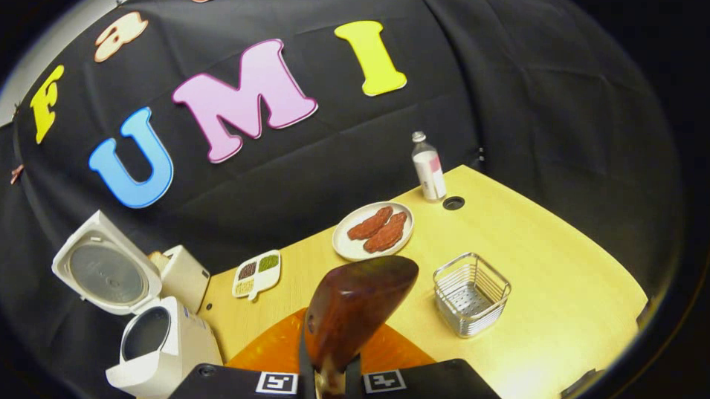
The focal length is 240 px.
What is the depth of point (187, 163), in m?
0.621
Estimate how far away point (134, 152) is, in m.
0.547
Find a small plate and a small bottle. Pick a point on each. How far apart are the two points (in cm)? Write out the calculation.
Small plate: pixel (350, 249), depth ~ 56.3 cm
Small bottle: pixel (426, 158), depth ~ 51.7 cm
Gap across the image ~ 30.3 cm
Depth gap = 56.3 - 51.7 = 4.6 cm
Straight-line distance = sqrt(gap across the image**2 + depth gap**2) = sqrt(30.3**2 + 4.6**2) = 30.6 cm
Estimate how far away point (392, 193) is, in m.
0.817
